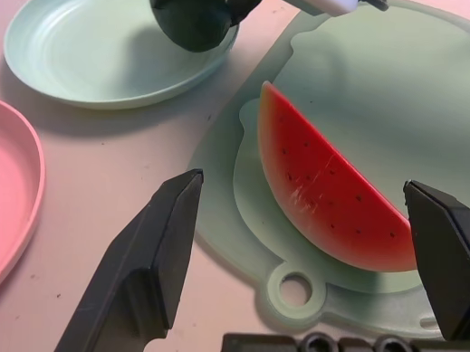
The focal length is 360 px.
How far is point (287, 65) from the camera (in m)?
0.294
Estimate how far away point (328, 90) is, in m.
0.280
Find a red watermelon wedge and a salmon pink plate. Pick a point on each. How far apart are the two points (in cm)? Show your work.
Red watermelon wedge: at (327, 199), depth ≈ 18.1 cm
Salmon pink plate: at (14, 153), depth ≈ 24.4 cm
Offset in the image plane ≈ 20.7 cm
Depth offset = 24.4 - 18.1 = 6.3 cm
Straight-line distance = √(offset in the image plane² + depth offset²) = √(20.7² + 6.3²) = 21.6 cm
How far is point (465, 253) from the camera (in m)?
0.086
